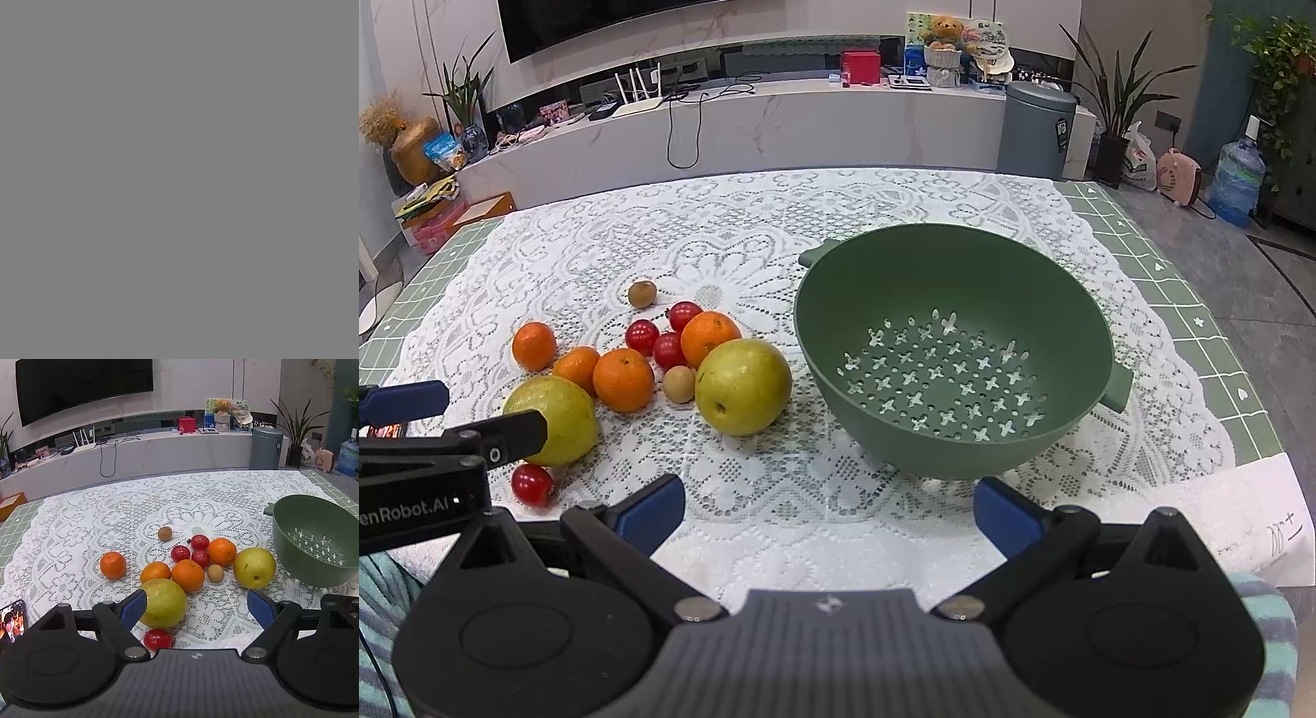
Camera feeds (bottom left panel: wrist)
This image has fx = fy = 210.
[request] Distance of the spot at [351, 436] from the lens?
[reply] The spot at [351, 436] appears at a camera distance of 154.5 centimetres.
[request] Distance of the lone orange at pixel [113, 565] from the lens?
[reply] The lone orange at pixel [113, 565] appears at a camera distance of 30.8 centimetres.
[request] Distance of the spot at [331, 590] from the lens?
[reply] The spot at [331, 590] appears at a camera distance of 26.9 centimetres.
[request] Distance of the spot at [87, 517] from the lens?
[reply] The spot at [87, 517] appears at a camera distance of 47.6 centimetres.
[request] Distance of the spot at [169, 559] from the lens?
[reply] The spot at [169, 559] appears at a camera distance of 35.3 centimetres.
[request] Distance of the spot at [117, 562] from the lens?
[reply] The spot at [117, 562] appears at a camera distance of 31.1 centimetres.
